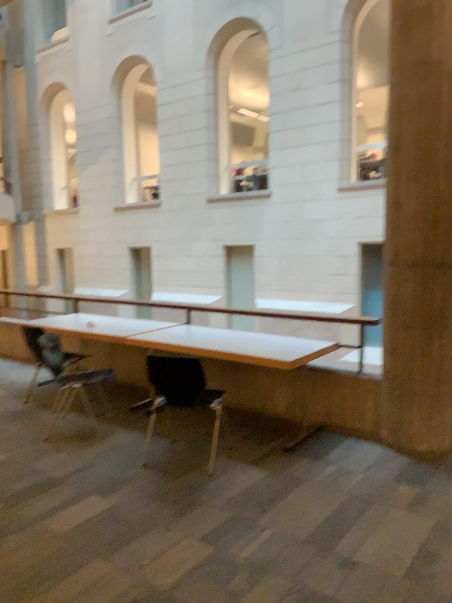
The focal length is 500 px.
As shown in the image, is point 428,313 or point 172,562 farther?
point 428,313

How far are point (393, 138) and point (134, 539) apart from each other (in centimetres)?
303

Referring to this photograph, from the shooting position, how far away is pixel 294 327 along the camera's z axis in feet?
16.0

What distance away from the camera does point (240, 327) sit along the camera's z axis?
4.80 metres

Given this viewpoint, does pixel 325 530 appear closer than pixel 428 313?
Yes

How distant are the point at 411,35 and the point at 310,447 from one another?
301 cm

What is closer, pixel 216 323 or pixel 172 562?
pixel 172 562

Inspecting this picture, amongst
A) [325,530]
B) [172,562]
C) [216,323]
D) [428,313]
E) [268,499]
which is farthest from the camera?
[216,323]

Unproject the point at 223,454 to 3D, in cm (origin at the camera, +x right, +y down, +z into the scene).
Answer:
(-2, 115, 371)

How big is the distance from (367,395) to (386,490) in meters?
0.88

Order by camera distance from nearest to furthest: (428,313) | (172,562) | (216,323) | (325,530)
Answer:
(172,562), (325,530), (428,313), (216,323)

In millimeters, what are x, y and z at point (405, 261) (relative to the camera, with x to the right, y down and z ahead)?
(1256, -270, 3516)

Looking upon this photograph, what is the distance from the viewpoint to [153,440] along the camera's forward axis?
3.98 metres

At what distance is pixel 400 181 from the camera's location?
3480 millimetres

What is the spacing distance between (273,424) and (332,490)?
3.97 ft

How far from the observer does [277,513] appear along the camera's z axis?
2.87 meters

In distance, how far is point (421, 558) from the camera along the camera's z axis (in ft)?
8.00

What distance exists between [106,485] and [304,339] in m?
1.95

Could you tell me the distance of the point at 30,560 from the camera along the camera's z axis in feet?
8.13

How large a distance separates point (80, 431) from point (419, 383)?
2692 millimetres

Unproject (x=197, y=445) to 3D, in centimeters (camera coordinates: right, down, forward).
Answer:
(-23, 113, 389)

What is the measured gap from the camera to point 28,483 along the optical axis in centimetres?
330

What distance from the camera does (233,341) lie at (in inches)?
163
